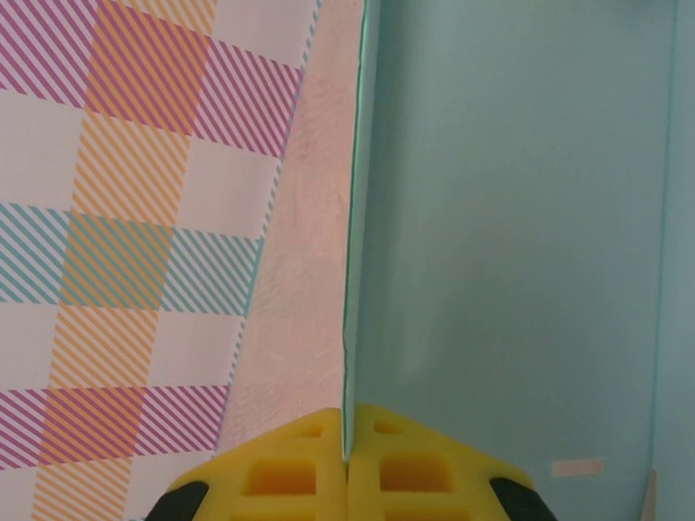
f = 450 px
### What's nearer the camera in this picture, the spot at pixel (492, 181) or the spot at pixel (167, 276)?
The spot at pixel (492, 181).

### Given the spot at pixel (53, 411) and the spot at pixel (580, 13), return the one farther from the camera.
The spot at pixel (53, 411).

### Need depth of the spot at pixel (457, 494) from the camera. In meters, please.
0.060 m.

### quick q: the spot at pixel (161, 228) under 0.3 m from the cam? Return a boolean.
False

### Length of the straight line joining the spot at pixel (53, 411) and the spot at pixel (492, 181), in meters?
0.471 m.

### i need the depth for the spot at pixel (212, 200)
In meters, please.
0.435 m.

